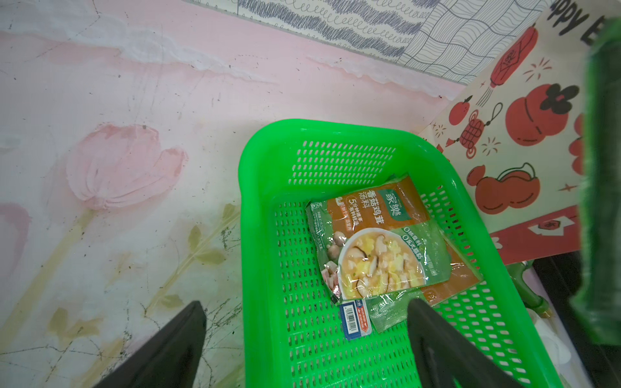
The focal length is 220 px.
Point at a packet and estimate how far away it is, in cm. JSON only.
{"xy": [382, 248], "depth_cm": 26.1}
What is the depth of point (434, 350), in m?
0.078
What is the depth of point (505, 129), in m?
0.248
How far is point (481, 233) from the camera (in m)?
0.240
